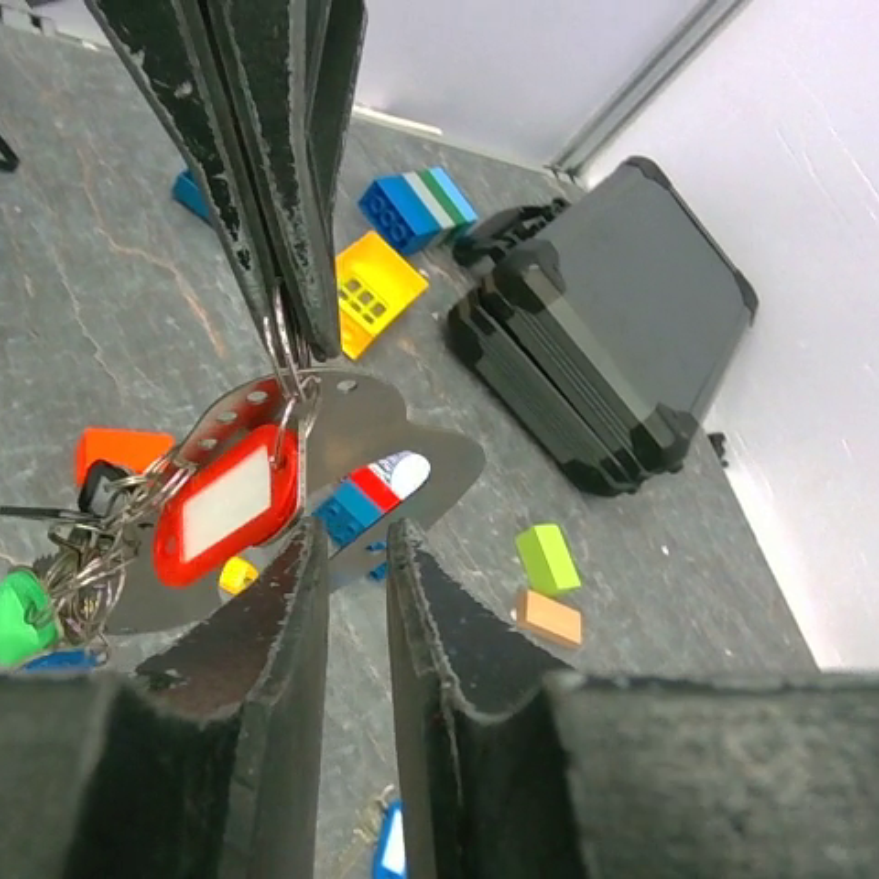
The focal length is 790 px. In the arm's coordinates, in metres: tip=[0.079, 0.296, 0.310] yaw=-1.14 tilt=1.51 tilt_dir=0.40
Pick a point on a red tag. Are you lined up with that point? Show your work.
Red tag: pixel (226, 513)
Going straight down, the gripper lands at: (47, 802)
Offset right in the picture ≈ -0.020 m, after correcting for the viewing angle (in raw pixels, the point is right of the landing spot)
Offset up in the picture ≈ 0.006 m
Picture right, in the arm's axes = (cos(yaw), sin(yaw)) = (cos(-1.14), sin(-1.14)) = (0.418, -0.909)
Picture up, in the arm's axes = (-sin(yaw), cos(yaw)) = (0.909, 0.418)
Move = offset right × picture right + offset up × picture up = -0.020 × (0.418, -0.909) + 0.006 × (0.909, 0.418) = (-0.003, 0.021) m
Target = tip + move = (0.079, 0.296) + (-0.003, 0.021) = (0.076, 0.317) m
Length of the move = √((-0.003)² + 0.021²) = 0.021 m
Lined up (within 0.02 m)? 0.021 ≥ 0.02, so no
